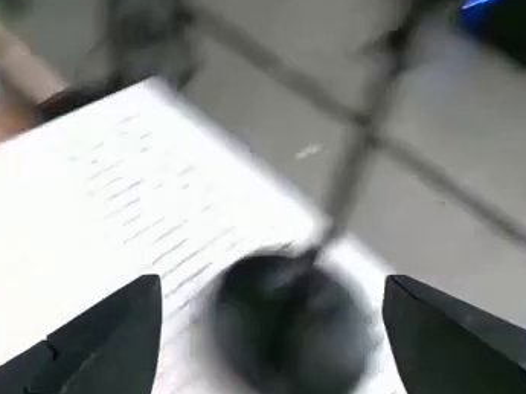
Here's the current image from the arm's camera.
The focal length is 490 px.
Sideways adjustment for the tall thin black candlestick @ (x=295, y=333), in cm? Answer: Something like 1.3 centimeters to the right.
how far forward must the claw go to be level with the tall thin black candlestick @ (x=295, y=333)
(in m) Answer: 0.066 meters along the approach axis.
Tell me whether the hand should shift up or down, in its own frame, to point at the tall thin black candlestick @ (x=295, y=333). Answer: Move down.
